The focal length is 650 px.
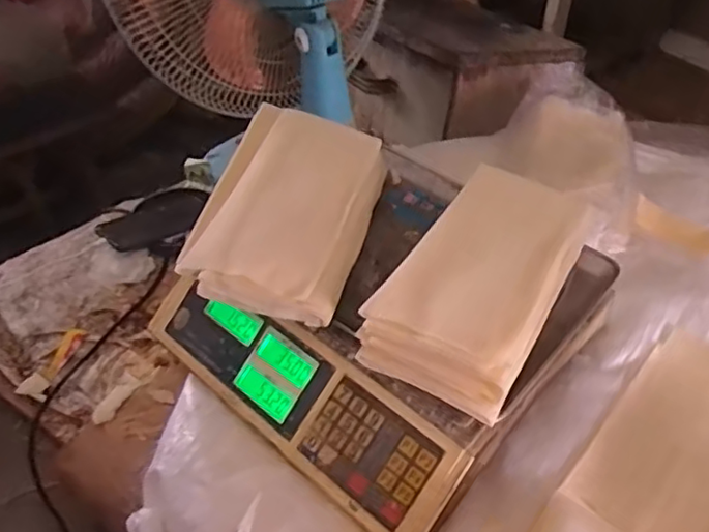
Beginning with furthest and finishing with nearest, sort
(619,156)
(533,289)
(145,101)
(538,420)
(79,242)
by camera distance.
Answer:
1. (145,101)
2. (79,242)
3. (619,156)
4. (538,420)
5. (533,289)

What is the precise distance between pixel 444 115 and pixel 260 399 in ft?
1.815

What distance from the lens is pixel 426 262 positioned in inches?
20.60

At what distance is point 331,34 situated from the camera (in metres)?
0.832

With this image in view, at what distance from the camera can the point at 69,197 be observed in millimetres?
1612

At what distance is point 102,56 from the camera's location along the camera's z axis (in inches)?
66.92

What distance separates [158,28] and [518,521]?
0.693 metres

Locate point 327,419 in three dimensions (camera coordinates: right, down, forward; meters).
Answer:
(-0.022, 0.129, 0.541)

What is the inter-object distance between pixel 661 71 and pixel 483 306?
107.0 centimetres

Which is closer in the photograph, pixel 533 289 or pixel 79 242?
pixel 533 289

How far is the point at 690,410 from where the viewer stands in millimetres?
602

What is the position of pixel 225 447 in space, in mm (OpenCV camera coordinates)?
(-111, 155, 554)

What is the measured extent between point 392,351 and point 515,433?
0.170 metres

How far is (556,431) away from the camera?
58.0cm

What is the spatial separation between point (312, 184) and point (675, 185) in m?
0.505

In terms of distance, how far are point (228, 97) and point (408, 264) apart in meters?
0.487

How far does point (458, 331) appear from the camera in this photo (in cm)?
46.3

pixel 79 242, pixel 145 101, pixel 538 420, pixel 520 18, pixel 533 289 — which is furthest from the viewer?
pixel 145 101

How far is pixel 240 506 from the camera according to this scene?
515mm

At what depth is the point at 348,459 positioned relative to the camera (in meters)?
0.526

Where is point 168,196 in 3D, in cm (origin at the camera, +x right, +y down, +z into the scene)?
(-26.5, -9.9, 92.0)

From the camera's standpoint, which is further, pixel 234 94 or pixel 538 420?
pixel 234 94

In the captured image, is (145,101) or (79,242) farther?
(145,101)
